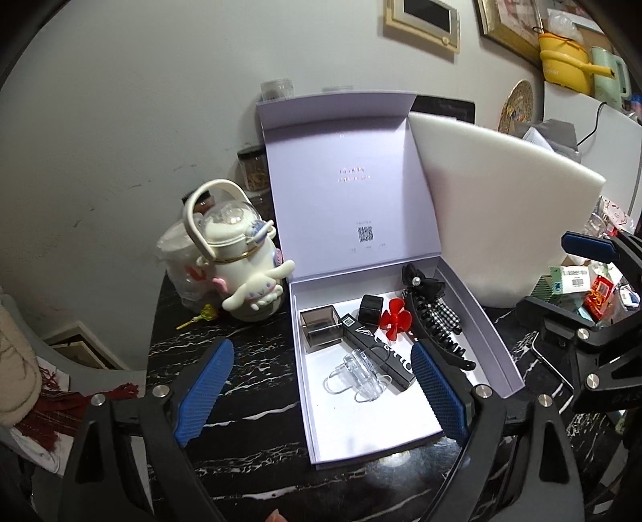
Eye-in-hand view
<question>What's the camera's distance to the white character kettle at (x=237, y=261)? Reply in plain English.</question>
<answer>Estimated at 27.2 centimeters.</answer>
<question>What's the camera's distance to the open lavender box at (x=497, y=337)? Reply in plain English.</question>
<answer>Estimated at 21.8 centimeters.</answer>
<question>What's the camera's distance to the surface at (x=345, y=424)? Reply in plain English.</question>
<answer>Estimated at 22.6 centimeters.</answer>
<question>What's the camera's distance to the big white foam board at (x=501, y=209)? Reply in plain English.</question>
<answer>Estimated at 23.9 centimeters.</answer>
